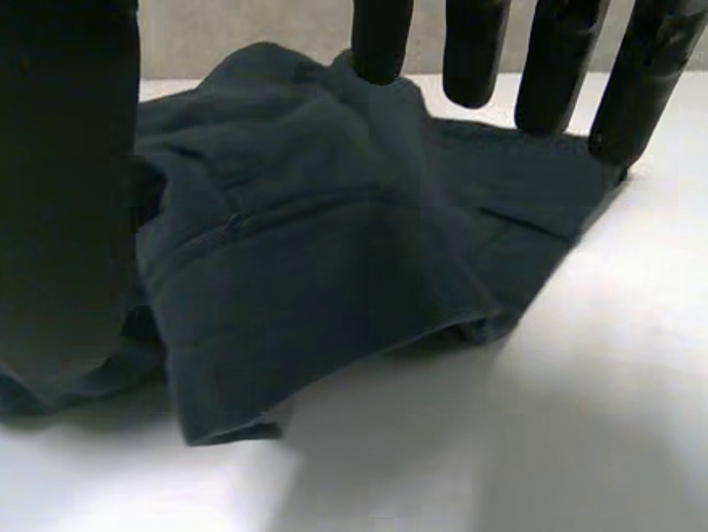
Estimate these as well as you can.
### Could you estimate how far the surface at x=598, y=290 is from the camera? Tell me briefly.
0.285 m from the camera.

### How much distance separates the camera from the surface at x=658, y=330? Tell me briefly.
The surface at x=658, y=330 sits about 0.253 m away.

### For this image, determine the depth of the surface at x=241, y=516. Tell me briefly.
I'd estimate 0.195 m.

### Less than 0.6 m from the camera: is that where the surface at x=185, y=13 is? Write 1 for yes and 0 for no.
0

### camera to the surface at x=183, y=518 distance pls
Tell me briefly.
It's about 0.198 m away.

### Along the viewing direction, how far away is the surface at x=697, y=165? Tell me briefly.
I'd say 0.409 m.

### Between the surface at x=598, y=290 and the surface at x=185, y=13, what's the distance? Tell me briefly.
About 0.747 m, straight-line.

